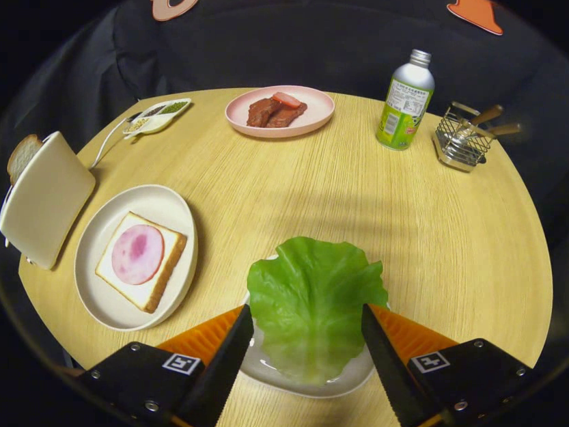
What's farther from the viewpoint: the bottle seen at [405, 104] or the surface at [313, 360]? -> the bottle seen at [405, 104]
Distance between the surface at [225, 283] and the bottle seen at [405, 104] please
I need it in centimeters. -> 33.8 cm
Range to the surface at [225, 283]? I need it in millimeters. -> 225 mm
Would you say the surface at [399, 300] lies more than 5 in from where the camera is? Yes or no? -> yes
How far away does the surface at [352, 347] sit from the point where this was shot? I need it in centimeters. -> 12.1 cm
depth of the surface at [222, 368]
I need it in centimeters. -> 7.5 cm
